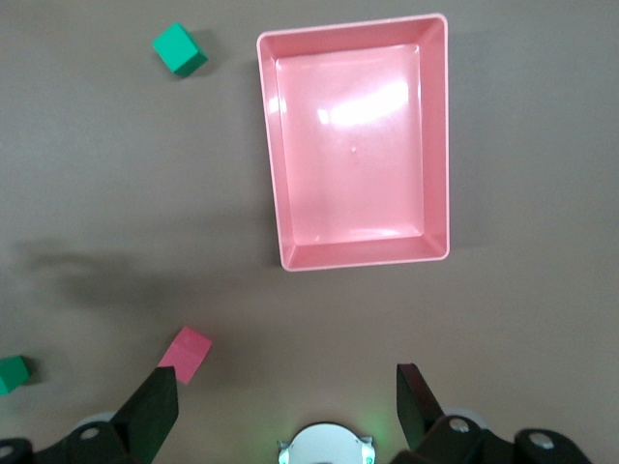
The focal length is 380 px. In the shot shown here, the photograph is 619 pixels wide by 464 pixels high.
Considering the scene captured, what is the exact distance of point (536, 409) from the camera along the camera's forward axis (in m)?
0.700

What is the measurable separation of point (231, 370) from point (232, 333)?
0.077 m

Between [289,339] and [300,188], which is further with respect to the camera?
[289,339]

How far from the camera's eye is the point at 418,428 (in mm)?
119

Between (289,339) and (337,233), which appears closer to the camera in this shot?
(337,233)

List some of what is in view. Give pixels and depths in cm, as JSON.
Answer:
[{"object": "pink tray", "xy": [353, 262], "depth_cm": 55.0}]

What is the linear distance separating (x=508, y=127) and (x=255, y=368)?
600 millimetres

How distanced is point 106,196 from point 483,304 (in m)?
0.674

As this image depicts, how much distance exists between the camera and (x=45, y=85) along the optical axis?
0.588 m

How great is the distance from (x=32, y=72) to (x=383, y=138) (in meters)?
0.563

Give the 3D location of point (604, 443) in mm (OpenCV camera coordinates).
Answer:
(561, 401, 712)

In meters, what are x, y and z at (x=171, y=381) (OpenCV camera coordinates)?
(-0.055, 0.058, 0.147)

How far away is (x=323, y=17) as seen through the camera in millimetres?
554

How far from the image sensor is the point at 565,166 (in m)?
0.591

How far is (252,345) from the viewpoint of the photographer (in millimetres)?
688

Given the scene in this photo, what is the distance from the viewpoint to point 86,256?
0.656m

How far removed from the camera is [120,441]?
10.4cm
